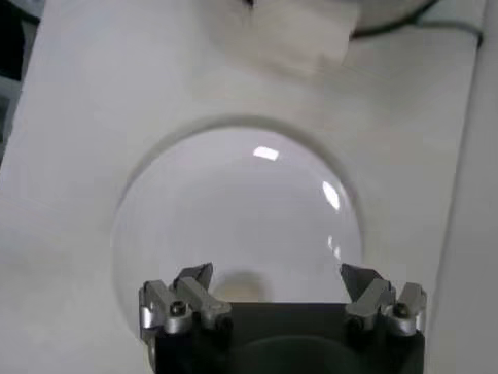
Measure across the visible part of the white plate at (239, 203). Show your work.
Physical span ≈ 30.1 cm
Edge pixels: (113, 235), (352, 206)
Span in pixels = √((352 − 113)² + (235 − 206)²) = 241 px
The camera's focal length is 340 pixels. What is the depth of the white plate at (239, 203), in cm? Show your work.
Distance from the camera = focal length × physical span ÷ span in pixels = 340 × 30.1 ÷ 241 = 42.5 cm
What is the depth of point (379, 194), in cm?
46.0
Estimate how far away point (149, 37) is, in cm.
42.7
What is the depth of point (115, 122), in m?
0.418
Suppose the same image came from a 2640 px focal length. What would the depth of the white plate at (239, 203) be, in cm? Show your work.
Distance from the camera = focal length × physical span ÷ span in pixels = 2640 × 30.1 ÷ 241 = 329.7 cm
